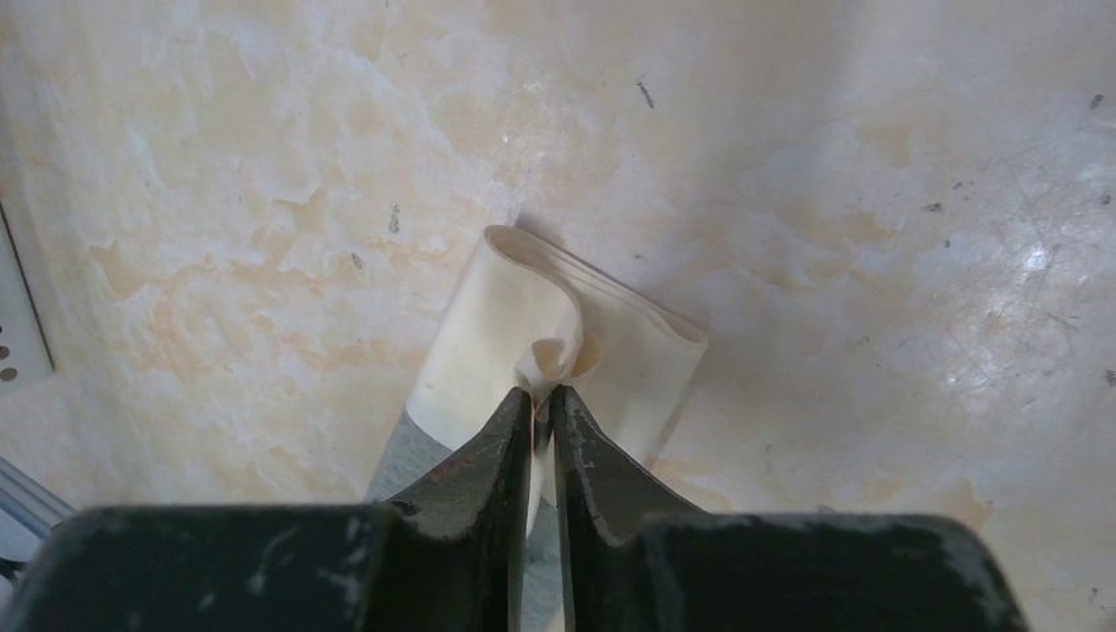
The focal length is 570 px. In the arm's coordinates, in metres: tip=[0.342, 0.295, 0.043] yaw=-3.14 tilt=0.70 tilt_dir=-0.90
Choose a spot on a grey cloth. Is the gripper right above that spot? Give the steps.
Grey cloth: pixel (416, 453)
Spot straight below the gripper: (570, 375)
Offset right in the picture ≈ -0.059 m
Offset up in the picture ≈ -0.043 m
Picture right, in the arm's axes = (cos(yaw), sin(yaw)) = (cos(-3.14), sin(-3.14)) = (-1.000, -0.002)
Picture up, in the arm's axes = (-sin(yaw), cos(yaw)) = (0.002, -1.000)
Move = offset right · picture right + offset up · picture up = -0.059 · (-1.000, -0.002) + (-0.043) · (0.002, -1.000) = (0.059, 0.043) m
Target = tip + move = (0.342, 0.295) + (0.059, 0.043) = (0.401, 0.338) m
Length of the move = √(0.059² + 0.043²) = 0.073 m
Lined up (within 0.02 m)? 0.073 ≥ 0.02, so no
